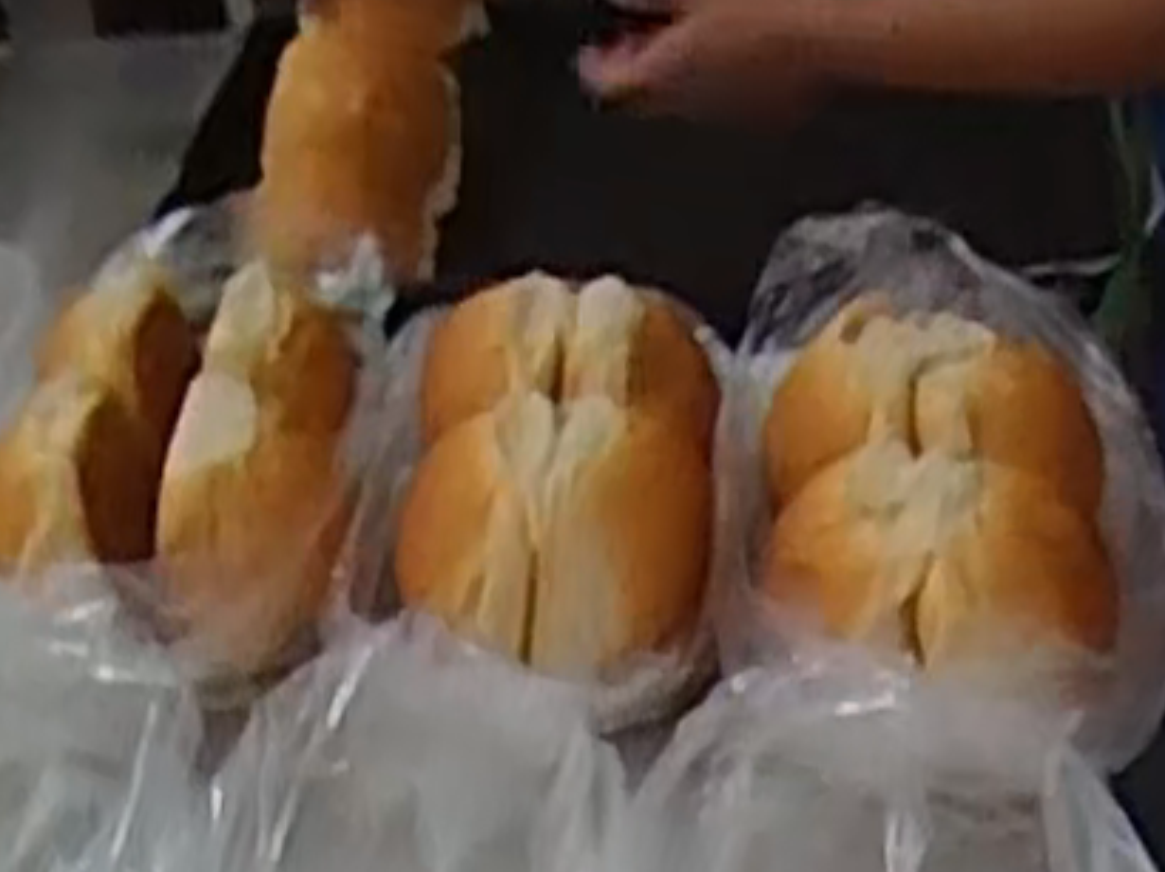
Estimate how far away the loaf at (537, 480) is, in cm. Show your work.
Edges: (550, 275), (552, 677)
Actual size ≈ 19.5 cm
Size in the image = √((552 − 550)² + (677 − 275)²) = 402 px
Focal length ≈ 2080 px
Depth = focal length × actual size / size in the image = 2080 × 19.5 / 402 = 100.9 cm
